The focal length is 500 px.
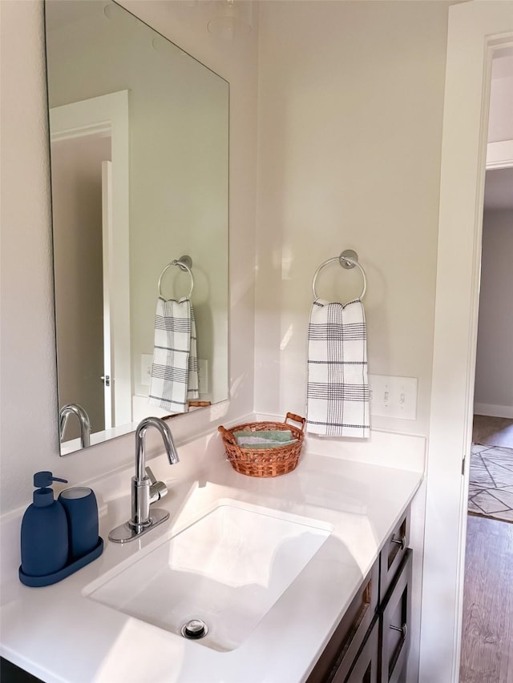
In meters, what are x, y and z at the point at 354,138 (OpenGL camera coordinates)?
(0.30, 0.61, -1.50)

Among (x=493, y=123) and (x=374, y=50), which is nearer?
(x=374, y=50)

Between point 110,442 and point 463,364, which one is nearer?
point 110,442

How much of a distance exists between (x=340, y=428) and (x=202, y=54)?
1135mm

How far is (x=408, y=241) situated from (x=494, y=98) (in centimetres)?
158

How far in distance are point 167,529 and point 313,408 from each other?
0.60m

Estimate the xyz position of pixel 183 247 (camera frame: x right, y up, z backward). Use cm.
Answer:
(-20, 26, -136)

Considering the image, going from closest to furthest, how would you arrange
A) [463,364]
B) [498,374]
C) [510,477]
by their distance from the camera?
[463,364], [510,477], [498,374]

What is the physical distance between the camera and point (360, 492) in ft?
4.30

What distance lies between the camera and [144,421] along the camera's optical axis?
1.07 metres

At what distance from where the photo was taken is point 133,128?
1188 mm

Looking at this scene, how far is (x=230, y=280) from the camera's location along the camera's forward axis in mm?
1557

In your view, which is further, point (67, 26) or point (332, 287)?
point (332, 287)

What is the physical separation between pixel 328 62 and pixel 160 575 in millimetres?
1484

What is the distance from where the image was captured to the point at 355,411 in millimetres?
1471

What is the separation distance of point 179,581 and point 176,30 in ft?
4.37

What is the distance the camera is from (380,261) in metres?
1.48

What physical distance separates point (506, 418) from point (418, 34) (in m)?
5.31

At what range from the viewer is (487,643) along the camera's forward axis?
6.51 feet

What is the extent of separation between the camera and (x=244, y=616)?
995 millimetres

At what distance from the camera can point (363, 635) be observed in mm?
1029

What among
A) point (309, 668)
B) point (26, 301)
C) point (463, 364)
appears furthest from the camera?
point (463, 364)

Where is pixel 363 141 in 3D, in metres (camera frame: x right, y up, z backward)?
(0.32, 0.60, -1.48)
